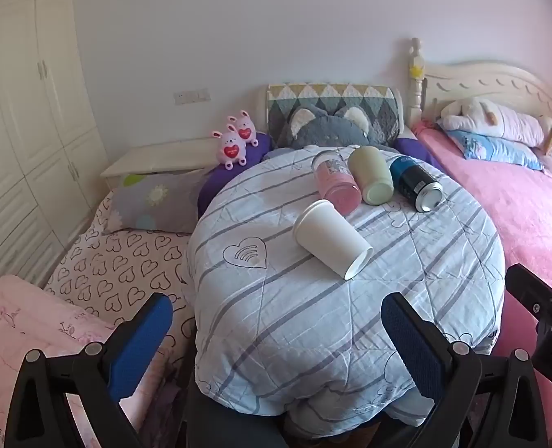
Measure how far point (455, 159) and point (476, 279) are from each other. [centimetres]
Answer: 88.0 cm
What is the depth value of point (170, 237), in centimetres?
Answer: 108.3 cm
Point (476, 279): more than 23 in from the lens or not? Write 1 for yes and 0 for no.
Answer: 0
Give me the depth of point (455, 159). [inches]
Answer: 34.8 in
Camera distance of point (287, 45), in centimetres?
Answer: 111.4 cm
